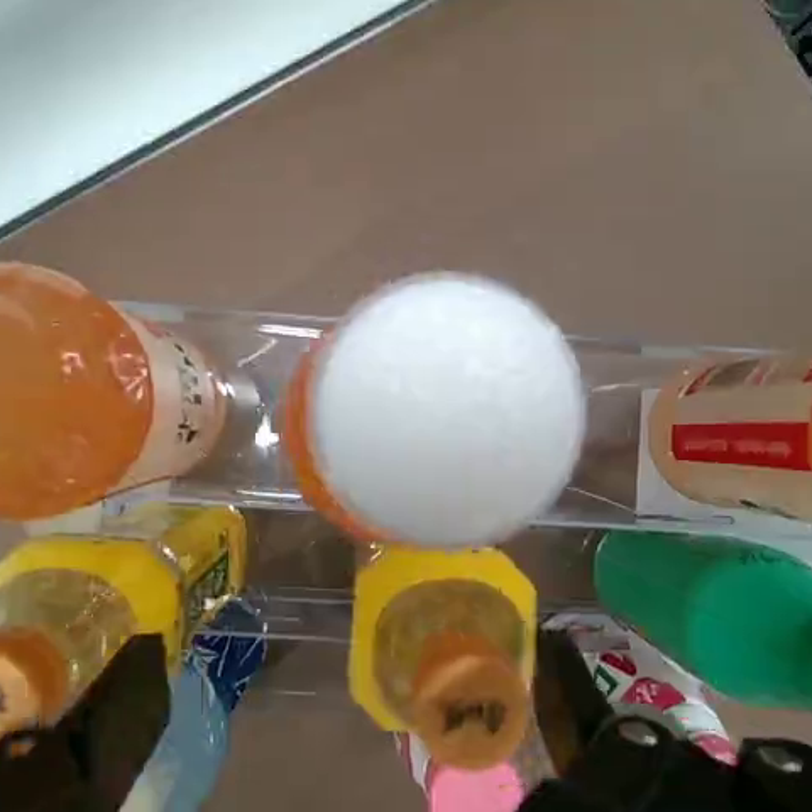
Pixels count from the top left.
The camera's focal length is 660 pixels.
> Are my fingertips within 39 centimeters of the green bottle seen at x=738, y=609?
Yes.
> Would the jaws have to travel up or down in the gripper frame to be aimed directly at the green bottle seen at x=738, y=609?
Down.
